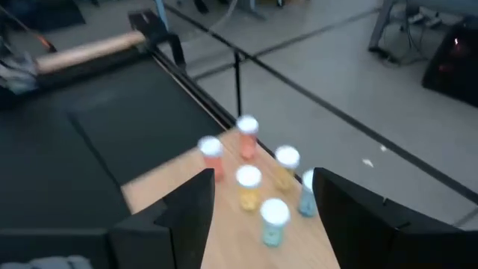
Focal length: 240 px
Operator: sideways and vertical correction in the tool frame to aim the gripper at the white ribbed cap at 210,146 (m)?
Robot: left by 0.046, then down by 0.058
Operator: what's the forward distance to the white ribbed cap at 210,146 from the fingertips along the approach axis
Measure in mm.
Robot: 172
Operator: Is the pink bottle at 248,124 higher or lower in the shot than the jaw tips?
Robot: higher
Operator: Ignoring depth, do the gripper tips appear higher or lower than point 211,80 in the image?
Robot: lower
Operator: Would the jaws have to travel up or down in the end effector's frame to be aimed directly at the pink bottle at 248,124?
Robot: down
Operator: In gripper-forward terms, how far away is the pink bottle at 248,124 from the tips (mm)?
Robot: 203
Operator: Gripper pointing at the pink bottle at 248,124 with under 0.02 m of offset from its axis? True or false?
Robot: false
